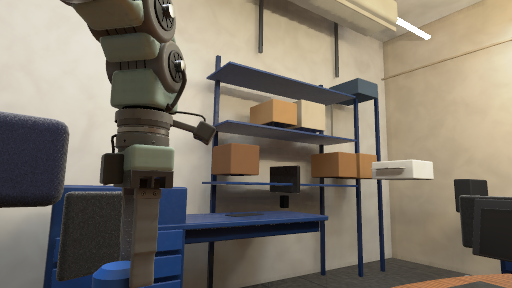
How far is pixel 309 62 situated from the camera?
4.600 meters

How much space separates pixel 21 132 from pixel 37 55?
1.503 m

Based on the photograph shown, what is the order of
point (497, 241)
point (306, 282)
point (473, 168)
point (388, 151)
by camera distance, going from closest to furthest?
point (497, 241) < point (306, 282) < point (473, 168) < point (388, 151)

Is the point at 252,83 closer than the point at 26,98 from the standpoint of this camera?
No

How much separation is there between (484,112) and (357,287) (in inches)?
120.77

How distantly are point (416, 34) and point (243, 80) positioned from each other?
3630mm

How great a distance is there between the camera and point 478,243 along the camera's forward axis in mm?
1317

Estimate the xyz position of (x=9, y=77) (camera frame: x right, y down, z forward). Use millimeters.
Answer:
(-2086, -563, 2539)

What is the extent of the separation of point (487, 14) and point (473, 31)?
0.262m

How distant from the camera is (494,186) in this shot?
4118mm

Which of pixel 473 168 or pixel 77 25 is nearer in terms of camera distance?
pixel 77 25

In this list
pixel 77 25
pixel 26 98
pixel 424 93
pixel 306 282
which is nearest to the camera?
pixel 26 98

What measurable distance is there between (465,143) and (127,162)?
17.238 feet

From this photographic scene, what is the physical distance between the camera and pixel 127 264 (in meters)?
0.357

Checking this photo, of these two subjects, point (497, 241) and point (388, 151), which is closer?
point (497, 241)

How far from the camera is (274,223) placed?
2.688 m

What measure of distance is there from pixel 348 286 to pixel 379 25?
3.613 meters

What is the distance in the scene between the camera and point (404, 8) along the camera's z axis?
4691mm

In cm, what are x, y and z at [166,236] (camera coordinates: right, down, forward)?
(-63.4, 65.5, 212.6)

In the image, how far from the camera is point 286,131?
336.6cm

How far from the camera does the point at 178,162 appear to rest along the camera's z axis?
3280 millimetres

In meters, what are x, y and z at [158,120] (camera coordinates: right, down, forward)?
(-0.118, -0.028, 0.363)

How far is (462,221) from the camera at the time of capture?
8.099 ft
